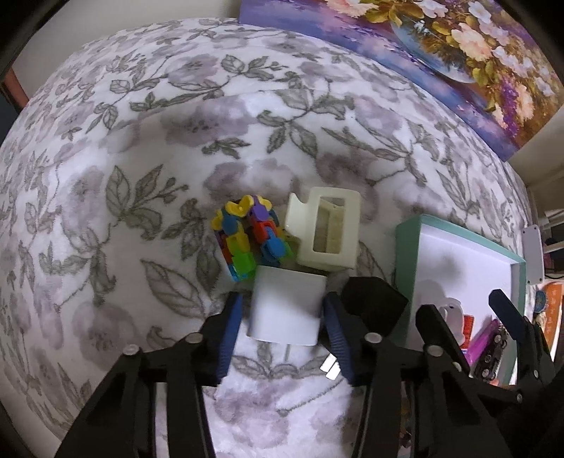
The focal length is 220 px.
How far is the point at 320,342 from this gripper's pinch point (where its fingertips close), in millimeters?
43

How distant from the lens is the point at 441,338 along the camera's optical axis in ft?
0.28

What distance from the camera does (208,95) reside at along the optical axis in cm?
16.4

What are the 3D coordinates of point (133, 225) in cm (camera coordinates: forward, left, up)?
(13.2, 10.9, 1.2)

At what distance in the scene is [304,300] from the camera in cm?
11.1

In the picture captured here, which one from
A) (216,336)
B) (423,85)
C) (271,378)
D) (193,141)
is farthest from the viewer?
(423,85)

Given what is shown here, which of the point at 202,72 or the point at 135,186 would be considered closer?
the point at 135,186

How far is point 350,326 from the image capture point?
0.09m

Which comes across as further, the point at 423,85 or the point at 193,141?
the point at 423,85

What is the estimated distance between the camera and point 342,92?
0.19 m

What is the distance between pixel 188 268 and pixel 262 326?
0.06 meters

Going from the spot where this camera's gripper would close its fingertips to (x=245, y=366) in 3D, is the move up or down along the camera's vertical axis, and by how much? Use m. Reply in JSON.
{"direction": "down", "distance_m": 0.049}

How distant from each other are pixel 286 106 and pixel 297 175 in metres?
0.07

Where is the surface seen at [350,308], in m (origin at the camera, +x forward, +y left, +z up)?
(0.117, -0.040, -0.038)

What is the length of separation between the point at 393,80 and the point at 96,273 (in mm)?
411

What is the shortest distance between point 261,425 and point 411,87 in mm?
446

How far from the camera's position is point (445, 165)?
194mm

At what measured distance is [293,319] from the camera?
10.9 cm

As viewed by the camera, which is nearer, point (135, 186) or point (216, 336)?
point (216, 336)

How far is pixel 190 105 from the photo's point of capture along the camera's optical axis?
145 millimetres

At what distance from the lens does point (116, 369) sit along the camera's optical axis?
2.04 inches

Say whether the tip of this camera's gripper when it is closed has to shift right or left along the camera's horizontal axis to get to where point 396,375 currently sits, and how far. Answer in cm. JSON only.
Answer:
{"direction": "right", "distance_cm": 3.9}

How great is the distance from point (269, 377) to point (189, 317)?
0.222ft

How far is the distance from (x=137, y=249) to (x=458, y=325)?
26.9 centimetres

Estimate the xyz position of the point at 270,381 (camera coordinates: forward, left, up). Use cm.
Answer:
(12.6, 0.8, -9.6)

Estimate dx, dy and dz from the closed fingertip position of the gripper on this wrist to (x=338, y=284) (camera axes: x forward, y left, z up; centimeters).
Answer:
(1.6, -4.1, 0.5)

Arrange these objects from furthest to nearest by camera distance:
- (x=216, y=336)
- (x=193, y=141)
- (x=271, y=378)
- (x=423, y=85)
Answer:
1. (x=423, y=85)
2. (x=193, y=141)
3. (x=271, y=378)
4. (x=216, y=336)
